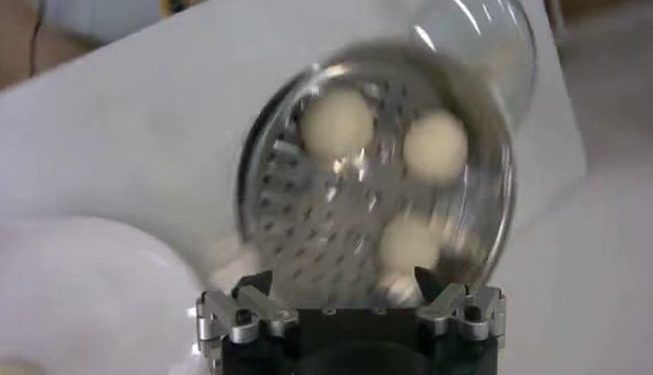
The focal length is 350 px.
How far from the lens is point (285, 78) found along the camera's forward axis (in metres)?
0.497

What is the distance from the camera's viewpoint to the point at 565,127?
70.2cm

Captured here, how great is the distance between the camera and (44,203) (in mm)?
410

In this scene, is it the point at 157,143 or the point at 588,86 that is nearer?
the point at 157,143

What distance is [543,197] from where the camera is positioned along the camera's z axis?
0.703m

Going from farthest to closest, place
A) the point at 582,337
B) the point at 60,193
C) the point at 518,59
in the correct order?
the point at 518,59, the point at 582,337, the point at 60,193

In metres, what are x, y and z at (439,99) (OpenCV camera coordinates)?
(0.134, -0.104, 0.414)

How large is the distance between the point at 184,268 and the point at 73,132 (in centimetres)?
20.9

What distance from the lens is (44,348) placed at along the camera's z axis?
0.418 m

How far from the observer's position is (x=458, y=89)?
14.69 inches

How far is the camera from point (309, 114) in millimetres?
343

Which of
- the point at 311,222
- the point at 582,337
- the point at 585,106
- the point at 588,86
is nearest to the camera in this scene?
the point at 311,222

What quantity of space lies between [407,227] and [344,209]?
2.82 inches

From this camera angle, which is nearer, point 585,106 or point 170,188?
point 170,188

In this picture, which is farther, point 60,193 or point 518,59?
point 518,59

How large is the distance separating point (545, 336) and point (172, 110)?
2.083 feet

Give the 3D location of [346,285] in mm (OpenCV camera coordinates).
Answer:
(23, 113, 397)

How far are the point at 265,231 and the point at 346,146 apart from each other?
12.0 cm

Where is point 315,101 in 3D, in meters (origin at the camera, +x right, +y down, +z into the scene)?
(-0.011, -0.084, 0.347)

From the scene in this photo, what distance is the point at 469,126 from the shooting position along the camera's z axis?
404mm

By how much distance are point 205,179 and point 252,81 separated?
147 mm

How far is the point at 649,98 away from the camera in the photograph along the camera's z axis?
0.876 metres

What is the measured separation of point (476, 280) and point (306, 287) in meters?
0.186
